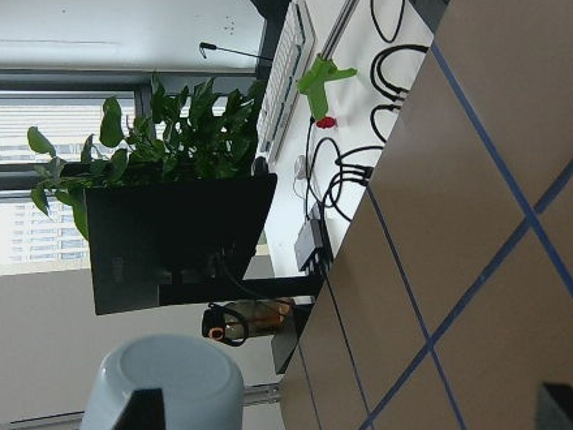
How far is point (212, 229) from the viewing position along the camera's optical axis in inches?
43.68

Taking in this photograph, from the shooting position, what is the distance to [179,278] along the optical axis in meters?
1.225

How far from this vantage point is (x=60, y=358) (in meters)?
2.420

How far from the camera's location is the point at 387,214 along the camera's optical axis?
77.2cm

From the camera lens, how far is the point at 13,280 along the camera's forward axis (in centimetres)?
259.7

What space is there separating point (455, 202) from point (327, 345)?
18.89 inches

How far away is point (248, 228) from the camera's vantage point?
1133 mm

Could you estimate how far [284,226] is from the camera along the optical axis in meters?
1.483

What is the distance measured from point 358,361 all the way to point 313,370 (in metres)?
0.225

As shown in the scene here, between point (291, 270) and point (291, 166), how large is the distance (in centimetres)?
25.1

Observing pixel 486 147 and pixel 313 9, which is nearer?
pixel 486 147

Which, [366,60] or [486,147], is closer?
[486,147]

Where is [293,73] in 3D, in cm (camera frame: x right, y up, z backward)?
(1.5, 30.6, -129.5)

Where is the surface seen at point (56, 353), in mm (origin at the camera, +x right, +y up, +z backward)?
(-901, -543, -2434)

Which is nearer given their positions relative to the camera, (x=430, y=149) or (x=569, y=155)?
(x=569, y=155)

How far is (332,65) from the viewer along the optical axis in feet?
3.148

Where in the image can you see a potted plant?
[182, 136]

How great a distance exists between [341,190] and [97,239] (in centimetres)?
43.3
